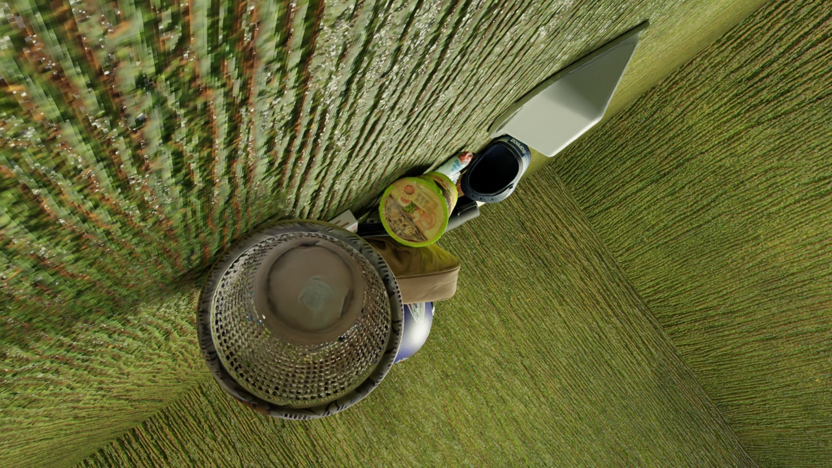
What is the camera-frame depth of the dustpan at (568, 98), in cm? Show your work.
Edges: (496, 137), (647, 22)
Physical span across the line of sight ≈ 32.4 cm
Span in the image = √((647 - 496)² + (137 - 22)²) = 190 px
Focal length ≈ 600 px
Depth = focal length × physical span / span in the image = 600 × 32.4 / 190 = 102.3 cm
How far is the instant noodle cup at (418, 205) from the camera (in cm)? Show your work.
Edges: (379, 202), (456, 202)
Physical span across the line of sight ≈ 12.5 cm
Span in the image = 456 - 379 = 77 px
Depth = focal length × physical span / span in the image = 600 × 12.5 / 77 = 97.4 cm
